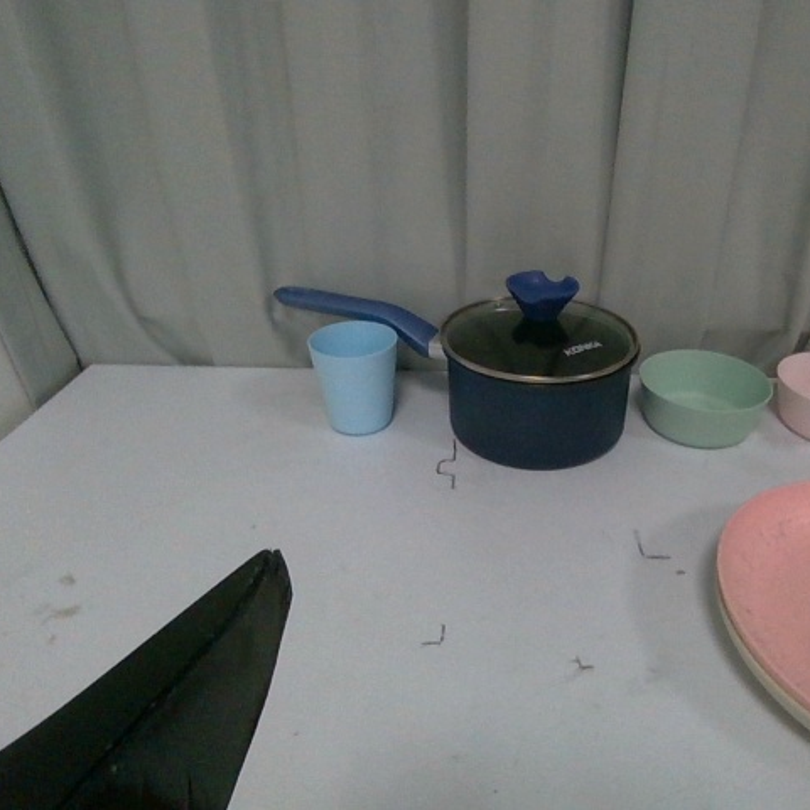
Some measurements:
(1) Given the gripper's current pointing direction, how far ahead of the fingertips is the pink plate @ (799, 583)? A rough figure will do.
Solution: about 10 inches
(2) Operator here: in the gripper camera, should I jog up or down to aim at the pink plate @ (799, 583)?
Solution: down
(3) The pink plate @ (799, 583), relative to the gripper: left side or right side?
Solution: right
